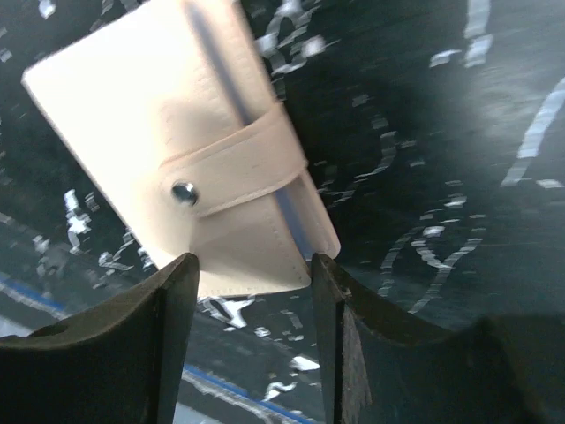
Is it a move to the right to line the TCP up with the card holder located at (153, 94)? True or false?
False.
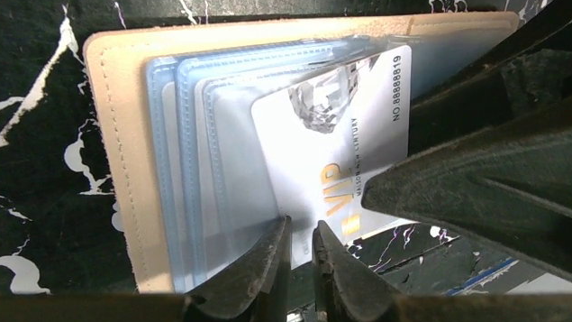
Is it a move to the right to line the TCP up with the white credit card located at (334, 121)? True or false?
True.
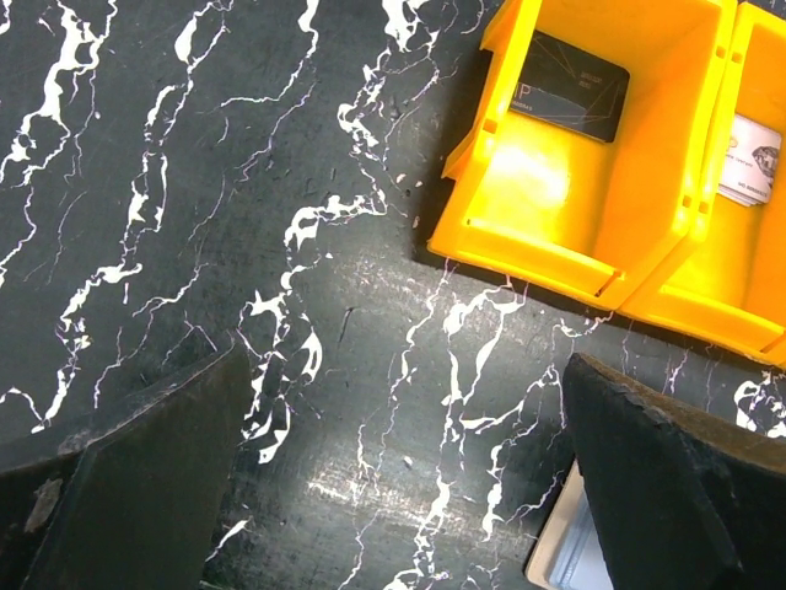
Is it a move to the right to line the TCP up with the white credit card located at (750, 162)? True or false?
True.
